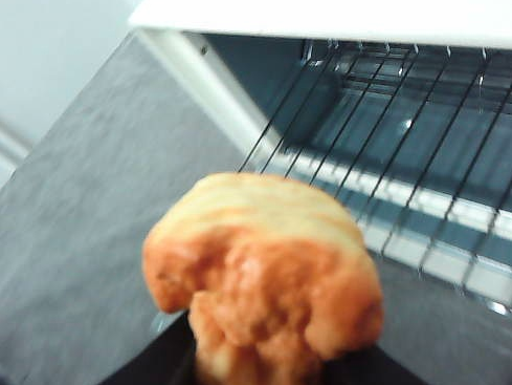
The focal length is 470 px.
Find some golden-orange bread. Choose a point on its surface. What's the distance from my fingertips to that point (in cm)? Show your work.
Where the fingertips would meet: pixel (262, 300), depth ≈ 12.3 cm
Golden-orange bread: pixel (263, 254), depth ≈ 7.7 cm
Forward = object depth - fingertip depth = 7.7 - 12.3 = -4.6 cm
Right of the fingertips ≈ 0.0 cm
Down from the fingertips ≈ -1.9 cm
Distance = √(forward² + right² + down²) = √((-4.6)² + 0.0² + (-1.9)²) = 5.0 cm
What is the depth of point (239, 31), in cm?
22.8
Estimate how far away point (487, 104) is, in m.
0.337
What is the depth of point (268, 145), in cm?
38.0
